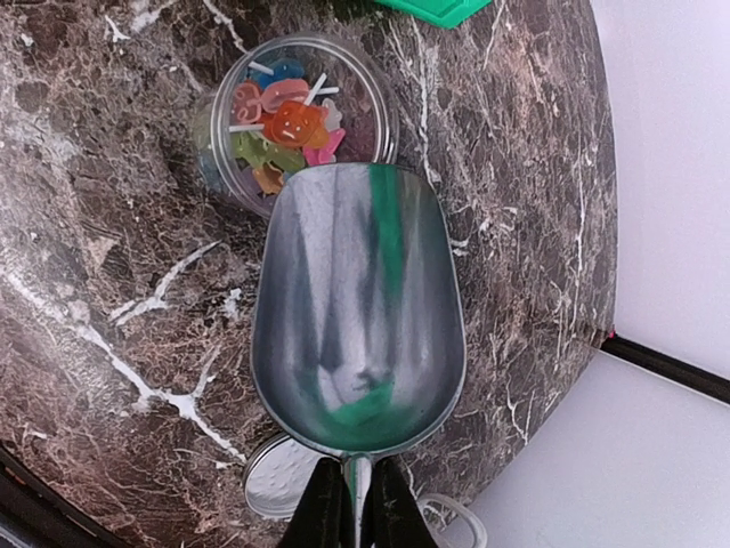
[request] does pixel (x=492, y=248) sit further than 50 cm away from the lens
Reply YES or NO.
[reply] NO
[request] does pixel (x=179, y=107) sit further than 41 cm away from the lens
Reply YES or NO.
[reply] NO
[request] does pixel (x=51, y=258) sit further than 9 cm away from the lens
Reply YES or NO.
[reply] YES
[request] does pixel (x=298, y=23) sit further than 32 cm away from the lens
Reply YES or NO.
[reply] NO
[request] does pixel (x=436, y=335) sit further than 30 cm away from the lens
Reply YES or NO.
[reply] NO
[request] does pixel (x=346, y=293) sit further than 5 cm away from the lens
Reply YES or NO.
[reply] YES
